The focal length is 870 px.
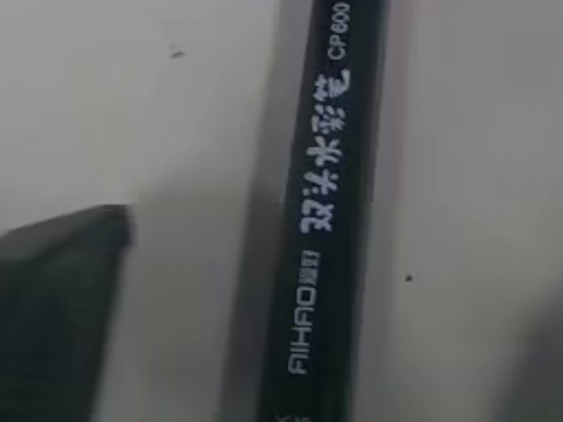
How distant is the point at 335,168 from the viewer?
0.329 feet

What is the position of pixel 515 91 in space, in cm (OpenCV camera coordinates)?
(3.1, -1.6, 11.2)

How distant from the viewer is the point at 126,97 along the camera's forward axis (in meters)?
0.119

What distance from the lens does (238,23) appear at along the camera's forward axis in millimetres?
122

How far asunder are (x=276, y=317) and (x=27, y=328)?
0.101 feet

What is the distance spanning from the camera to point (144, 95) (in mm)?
119

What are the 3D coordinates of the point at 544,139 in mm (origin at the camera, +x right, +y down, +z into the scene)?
(34, -9, 110)

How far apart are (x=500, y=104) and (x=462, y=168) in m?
0.010

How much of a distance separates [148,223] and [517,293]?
47 millimetres

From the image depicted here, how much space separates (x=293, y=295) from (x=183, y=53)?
42 millimetres

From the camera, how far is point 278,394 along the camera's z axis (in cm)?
9.4

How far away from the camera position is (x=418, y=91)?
11.3 centimetres

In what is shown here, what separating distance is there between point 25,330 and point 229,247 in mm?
43

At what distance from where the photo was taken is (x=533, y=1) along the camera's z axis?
11.6 cm

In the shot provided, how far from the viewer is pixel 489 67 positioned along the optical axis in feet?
0.371

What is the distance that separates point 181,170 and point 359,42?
1.13 inches

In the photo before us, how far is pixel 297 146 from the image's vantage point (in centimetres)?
10.2

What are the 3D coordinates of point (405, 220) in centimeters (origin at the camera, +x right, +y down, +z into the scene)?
(1.6, 0.1, 10.8)
